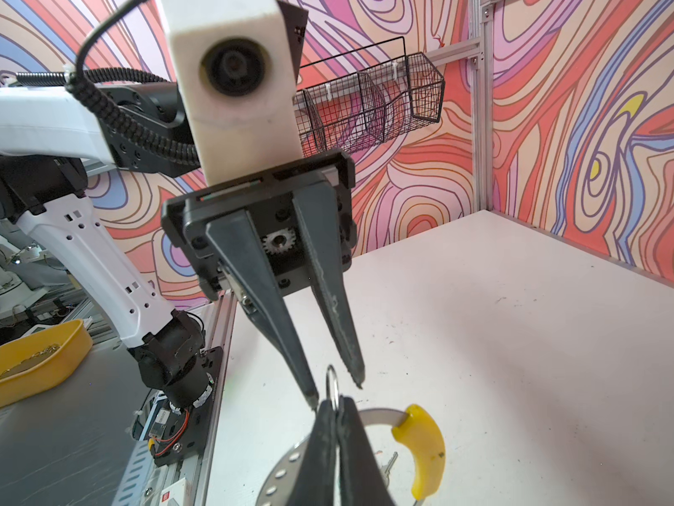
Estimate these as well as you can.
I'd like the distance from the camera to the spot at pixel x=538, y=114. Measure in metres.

0.601 metres

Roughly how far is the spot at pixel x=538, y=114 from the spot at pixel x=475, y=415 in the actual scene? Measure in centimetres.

58.4 centimetres

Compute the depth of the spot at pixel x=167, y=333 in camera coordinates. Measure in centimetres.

40.9 centimetres

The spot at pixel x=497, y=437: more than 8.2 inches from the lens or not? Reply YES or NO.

YES

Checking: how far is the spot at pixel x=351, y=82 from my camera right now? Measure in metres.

0.613 metres

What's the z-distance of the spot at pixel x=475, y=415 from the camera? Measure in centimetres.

34.5 centimetres

